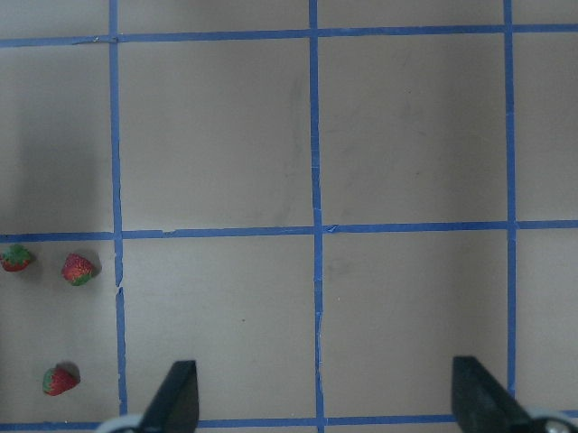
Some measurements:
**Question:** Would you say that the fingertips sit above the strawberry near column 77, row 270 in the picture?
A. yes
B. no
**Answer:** B

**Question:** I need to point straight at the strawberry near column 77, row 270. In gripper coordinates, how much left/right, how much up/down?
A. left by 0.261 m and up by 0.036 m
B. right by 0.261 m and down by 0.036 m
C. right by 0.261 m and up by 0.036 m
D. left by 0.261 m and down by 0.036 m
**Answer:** D

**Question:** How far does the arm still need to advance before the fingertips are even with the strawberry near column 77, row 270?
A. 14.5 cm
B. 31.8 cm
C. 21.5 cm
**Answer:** B

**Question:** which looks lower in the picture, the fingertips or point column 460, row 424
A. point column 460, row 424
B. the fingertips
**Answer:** A

